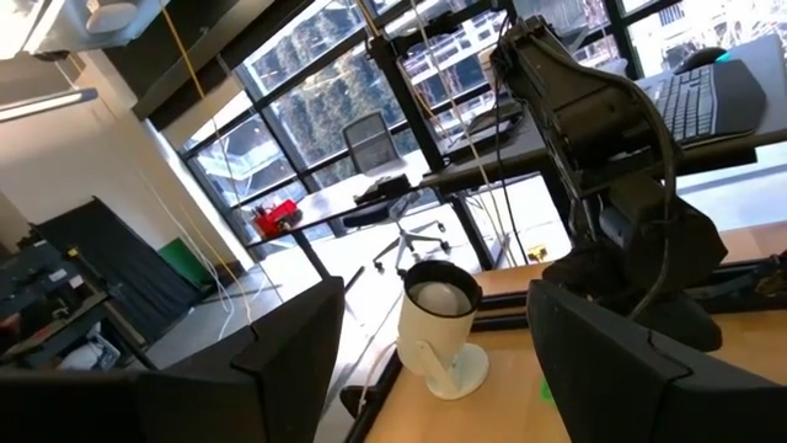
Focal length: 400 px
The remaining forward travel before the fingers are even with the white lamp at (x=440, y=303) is 37.9 cm.
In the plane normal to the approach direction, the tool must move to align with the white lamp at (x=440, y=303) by 4.8 cm right and 23.0 cm down.
